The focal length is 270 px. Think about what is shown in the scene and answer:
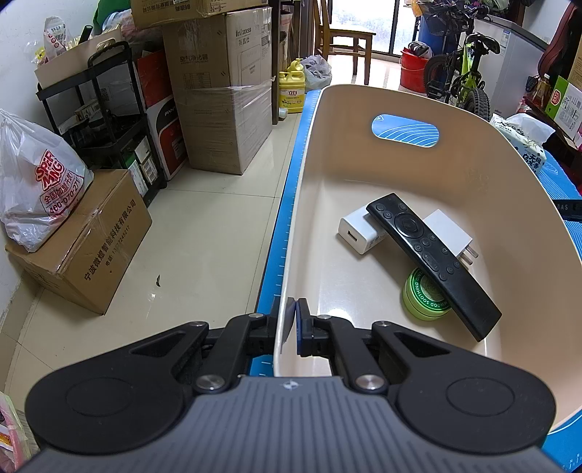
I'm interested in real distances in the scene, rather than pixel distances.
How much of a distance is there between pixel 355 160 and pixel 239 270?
55.5cm

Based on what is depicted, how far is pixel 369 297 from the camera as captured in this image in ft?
0.72

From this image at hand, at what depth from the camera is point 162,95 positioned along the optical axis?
779 mm

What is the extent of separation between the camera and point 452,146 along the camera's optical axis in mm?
259

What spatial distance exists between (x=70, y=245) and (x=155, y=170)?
49.3 cm

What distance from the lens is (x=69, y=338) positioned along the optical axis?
0.57 m

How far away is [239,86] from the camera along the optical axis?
77.9 centimetres

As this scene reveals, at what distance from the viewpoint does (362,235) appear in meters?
0.23

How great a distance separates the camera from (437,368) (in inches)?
2.24

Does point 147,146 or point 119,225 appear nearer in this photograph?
point 119,225

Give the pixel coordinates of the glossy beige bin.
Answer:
[527,225]

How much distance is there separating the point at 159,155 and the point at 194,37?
0.46 m

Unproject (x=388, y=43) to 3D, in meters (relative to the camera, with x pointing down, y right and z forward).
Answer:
(-2.151, 1.056, 2.276)

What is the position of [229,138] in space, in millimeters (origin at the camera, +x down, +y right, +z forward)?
(-362, -225, 910)

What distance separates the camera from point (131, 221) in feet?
2.44

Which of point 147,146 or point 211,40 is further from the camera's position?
point 147,146

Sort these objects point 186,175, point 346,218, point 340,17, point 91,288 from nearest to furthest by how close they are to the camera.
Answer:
point 346,218 → point 91,288 → point 186,175 → point 340,17

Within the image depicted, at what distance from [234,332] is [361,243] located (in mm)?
176
